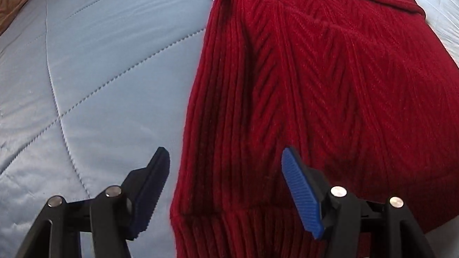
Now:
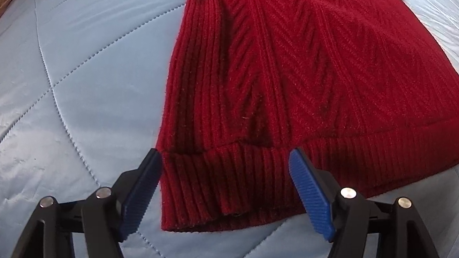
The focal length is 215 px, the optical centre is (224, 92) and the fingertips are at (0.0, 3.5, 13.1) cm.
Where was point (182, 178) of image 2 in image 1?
[199, 241]
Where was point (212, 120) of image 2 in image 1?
[232, 181]
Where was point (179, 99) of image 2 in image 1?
[197, 156]
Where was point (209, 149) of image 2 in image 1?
[228, 211]
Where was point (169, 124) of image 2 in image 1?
[185, 186]
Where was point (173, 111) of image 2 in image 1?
[190, 170]
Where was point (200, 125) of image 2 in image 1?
[219, 185]
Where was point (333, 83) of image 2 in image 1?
[361, 134]
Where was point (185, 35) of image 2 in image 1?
[205, 73]
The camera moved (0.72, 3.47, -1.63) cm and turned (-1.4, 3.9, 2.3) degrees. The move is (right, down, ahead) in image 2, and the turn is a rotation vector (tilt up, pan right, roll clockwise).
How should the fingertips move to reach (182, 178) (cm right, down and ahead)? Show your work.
In image 1: (199, 241)
Lens distortion: too large to triangulate
Depth ≈ 12.4 cm
Right of the camera ≈ -2.6 cm
Down from the camera ≈ 5.3 cm
Offset = (right, down, depth) − fingertips = (-2.6, 5.3, 12.4) − (0.0, 3.5, 13.1) = (-2.6, 1.8, -0.7) cm
Would the fingertips close on that exact spot? maybe
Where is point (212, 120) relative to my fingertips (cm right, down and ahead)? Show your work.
In image 1: (232, 181)
Lens distortion: small
With the camera's turn undone = (232, 181) rotated by (1.4, -3.9, -2.3) degrees = (221, 175)
Parallax in y = 175 − 120 = 55 px
Pixels from centre = 175 − 92 = 83 px
Depth = (focal length × move down − pixels from centre × move ahead) / parallax = (215 × 3.47 − 83 × (-1.63)) / 55 = (746.05 − (-135.29)) / 55 = 881.34 / 55 = 16.0 cm
Right of the camera = (x − centre x) × depth / focal length = (212 − 224) × 16.0 / 215 = -0.9 cm
Down from the camera = (y − centre y) × depth / focal length = (120 − 92) × 16.0 / 215 = 2.1 cm
Offset = (right, down, depth) − fingertips = (-0.9, 2.1, 16.0) − (0.0, 3.5, 13.1) = (-0.9, -1.4, 2.9) cm
Would the fingertips close on that exact spot? no
